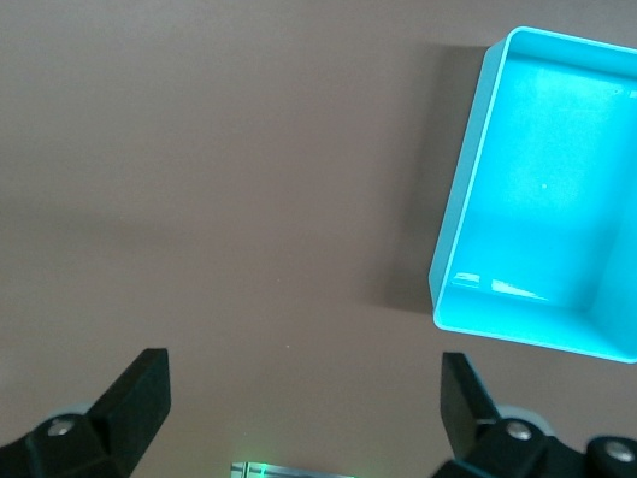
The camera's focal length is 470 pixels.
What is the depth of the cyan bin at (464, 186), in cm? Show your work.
True span ≈ 31.8 cm
Edges: (548, 346), (610, 45)
Span in the image = sqrt((610 - 548)^2 + (346 - 45)^2) = 307 px
Distance from the camera = focal length * true span / span in the image = 470 * 31.8 / 307 = 48.7 cm
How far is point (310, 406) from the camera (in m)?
0.653
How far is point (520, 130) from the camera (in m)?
0.559
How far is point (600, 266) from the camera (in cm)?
59.5
